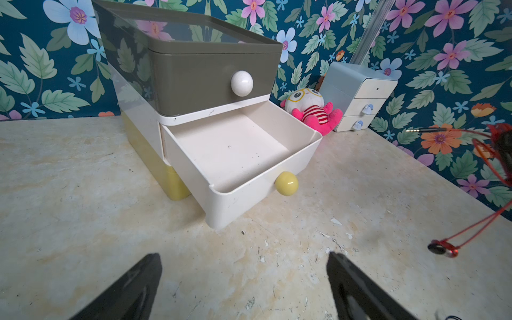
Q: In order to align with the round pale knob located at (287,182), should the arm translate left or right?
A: Going by the photo, right.
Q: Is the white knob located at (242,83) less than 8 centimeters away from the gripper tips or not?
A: no
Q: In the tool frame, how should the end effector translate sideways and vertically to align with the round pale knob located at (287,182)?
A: Move 1.9 inches to the right and 1.4 inches down.
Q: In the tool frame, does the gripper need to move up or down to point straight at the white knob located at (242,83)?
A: To aim directly at the white knob located at (242,83), the end effector must shift, in its own frame, up.
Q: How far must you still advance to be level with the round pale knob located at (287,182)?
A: 4.9 inches in the pointing direction.
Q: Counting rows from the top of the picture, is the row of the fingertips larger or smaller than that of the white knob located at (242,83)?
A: The row number is larger for the fingertips.
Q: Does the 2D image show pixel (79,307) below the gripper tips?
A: Yes.
